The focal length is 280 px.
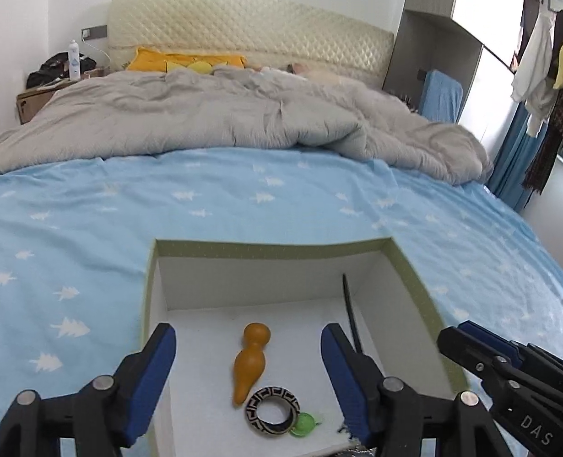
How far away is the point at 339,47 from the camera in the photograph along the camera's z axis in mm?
1463

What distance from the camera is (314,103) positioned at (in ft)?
2.493

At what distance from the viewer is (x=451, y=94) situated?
137.1 centimetres

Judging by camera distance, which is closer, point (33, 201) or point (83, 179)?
point (33, 201)

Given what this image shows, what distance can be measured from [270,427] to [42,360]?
24.3 centimetres

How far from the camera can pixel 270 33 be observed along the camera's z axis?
1.331 meters

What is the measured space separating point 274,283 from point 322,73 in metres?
1.450

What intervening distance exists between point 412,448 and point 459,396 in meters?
0.031

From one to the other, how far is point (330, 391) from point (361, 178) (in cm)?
46.8

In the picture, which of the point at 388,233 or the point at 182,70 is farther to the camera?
the point at 182,70

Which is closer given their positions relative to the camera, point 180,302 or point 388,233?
point 180,302

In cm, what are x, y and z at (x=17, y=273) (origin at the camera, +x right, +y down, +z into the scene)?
(-35.0, 5.0, 24.8)

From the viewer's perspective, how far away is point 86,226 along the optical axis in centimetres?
34.2

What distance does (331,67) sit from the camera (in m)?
1.528

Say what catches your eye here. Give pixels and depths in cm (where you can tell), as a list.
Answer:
- black-and-cream patterned bangle (273, 411)
- black curved hairband (352, 316): 28.5 cm
- grey duvet (228, 115): 61.9 cm

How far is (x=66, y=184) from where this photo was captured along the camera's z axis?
40.1 centimetres

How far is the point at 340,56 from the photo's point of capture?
1493 mm

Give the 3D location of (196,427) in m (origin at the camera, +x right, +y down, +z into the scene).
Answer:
(-0.070, 0.175, 0.194)
